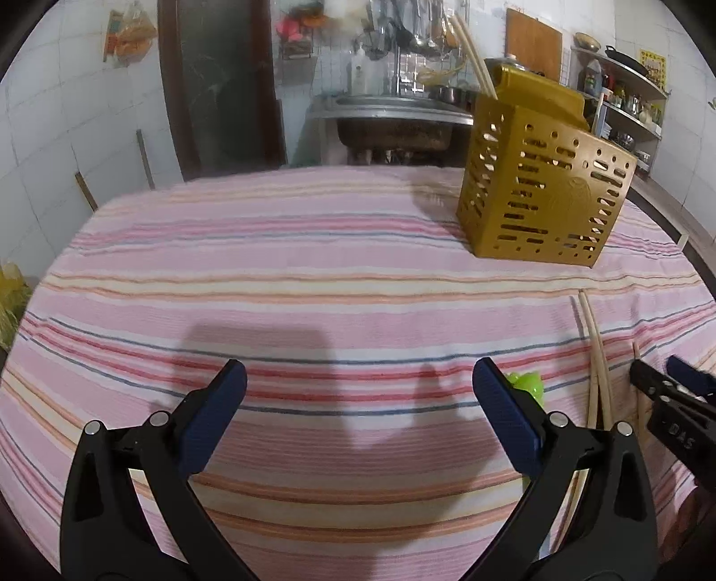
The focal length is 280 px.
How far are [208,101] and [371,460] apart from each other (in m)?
1.625

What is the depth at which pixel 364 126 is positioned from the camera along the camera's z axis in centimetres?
83.8

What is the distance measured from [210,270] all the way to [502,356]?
218mm

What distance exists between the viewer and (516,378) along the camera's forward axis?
0.427 feet

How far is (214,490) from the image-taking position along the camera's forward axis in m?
0.092

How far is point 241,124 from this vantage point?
1198 mm

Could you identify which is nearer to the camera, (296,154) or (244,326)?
(244,326)

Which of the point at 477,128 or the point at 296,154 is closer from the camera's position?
the point at 477,128

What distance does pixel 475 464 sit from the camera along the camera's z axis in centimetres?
10.5

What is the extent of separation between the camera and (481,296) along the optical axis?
0.183 m

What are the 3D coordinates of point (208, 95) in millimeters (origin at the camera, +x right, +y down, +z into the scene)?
(-784, -994, 1039)

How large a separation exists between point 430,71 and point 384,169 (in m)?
1.189

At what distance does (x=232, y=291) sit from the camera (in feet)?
0.596

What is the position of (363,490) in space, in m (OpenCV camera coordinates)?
(0.002, 0.093, 0.100)

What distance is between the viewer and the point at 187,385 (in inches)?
5.11

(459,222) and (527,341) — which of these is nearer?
(527,341)

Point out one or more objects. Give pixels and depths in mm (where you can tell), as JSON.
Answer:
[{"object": "gold perforated utensil holder", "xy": [544, 188], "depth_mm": 168}, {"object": "green-handled utensil", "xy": [526, 385]}, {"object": "steel sink", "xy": [394, 121], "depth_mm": 813}, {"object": "pink striped cloth", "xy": [313, 277], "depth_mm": 193}]

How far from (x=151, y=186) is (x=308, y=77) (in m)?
1.130
